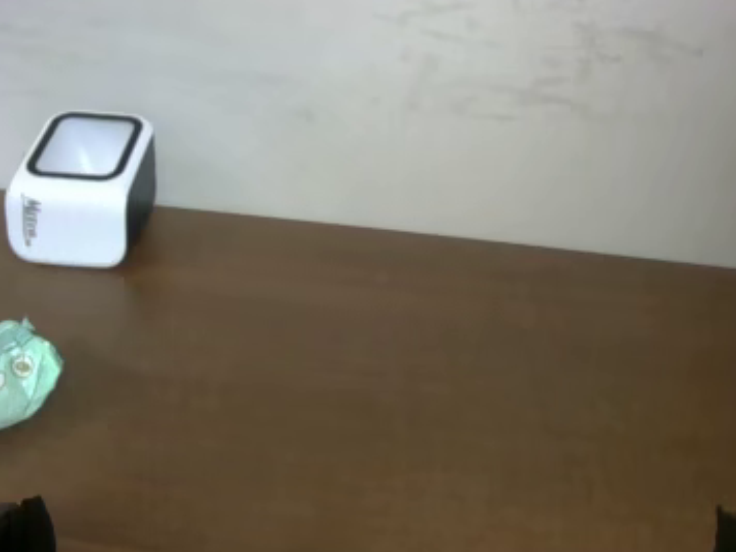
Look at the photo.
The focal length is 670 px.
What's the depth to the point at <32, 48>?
58.9 cm

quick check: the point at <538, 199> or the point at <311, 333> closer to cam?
the point at <311, 333>

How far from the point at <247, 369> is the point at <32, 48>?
37.7 cm

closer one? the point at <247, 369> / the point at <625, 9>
the point at <247, 369>

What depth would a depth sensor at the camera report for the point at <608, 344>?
49.0 cm

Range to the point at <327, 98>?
59.3 cm

